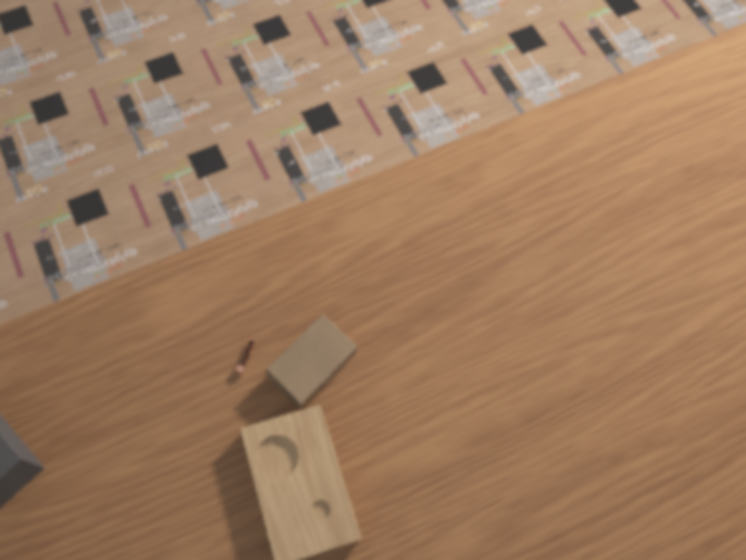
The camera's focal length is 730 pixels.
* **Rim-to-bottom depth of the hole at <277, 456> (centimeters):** 0.5
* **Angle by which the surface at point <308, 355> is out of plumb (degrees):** 90
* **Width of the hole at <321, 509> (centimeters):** 1.3
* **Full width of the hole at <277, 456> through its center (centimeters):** 3.0
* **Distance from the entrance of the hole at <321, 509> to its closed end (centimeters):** 0.3
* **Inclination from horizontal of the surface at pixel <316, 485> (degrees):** 0
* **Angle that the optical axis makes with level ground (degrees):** 68
